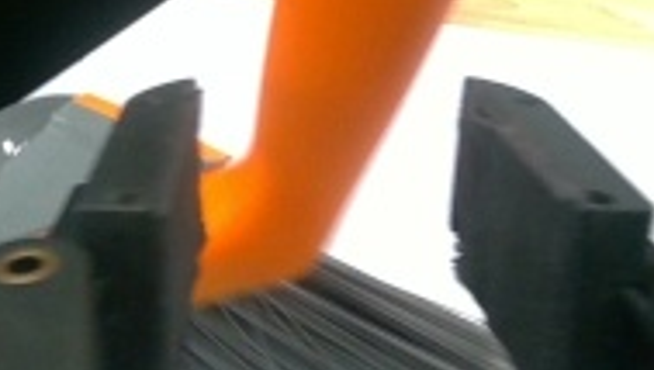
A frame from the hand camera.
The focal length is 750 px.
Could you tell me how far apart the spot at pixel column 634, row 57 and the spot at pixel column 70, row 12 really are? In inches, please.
approx. 28.3 inches
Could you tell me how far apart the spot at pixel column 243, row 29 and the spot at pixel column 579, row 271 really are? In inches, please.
approx. 19.8 inches
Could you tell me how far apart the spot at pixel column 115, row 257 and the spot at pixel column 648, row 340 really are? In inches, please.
approx. 2.0 inches
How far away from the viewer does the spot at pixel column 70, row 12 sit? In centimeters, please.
approx. 90.8 centimeters
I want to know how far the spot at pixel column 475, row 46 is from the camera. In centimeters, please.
approx. 44.4 centimeters
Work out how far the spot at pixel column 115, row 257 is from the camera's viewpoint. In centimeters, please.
approx. 7.4 centimeters
